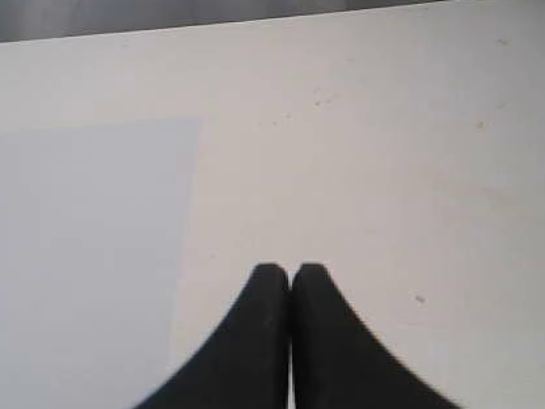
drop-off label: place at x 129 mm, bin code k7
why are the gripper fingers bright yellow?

they're not, they're black

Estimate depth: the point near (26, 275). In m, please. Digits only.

0.389

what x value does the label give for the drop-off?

the label gives an x value of 129 mm.

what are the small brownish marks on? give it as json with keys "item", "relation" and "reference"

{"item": "small brownish marks", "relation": "on", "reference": "pale surface"}

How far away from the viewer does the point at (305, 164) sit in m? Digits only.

0.452

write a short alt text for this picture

a dark two-fingered gripper over a mostly bare, pale surface with a few small marks.

